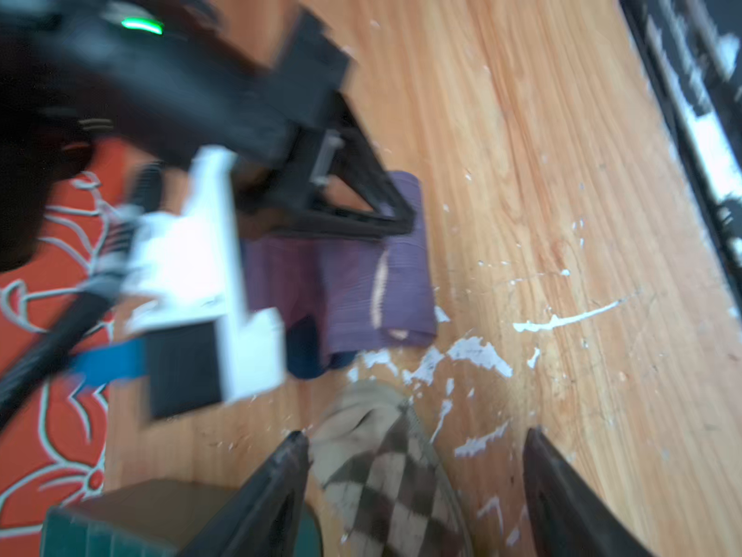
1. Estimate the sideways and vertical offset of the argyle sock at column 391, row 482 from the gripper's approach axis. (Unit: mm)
left by 10; down by 107
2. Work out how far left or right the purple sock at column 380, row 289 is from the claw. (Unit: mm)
left by 15
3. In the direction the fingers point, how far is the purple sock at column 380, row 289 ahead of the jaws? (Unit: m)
0.103
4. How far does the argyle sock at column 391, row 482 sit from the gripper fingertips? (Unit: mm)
121
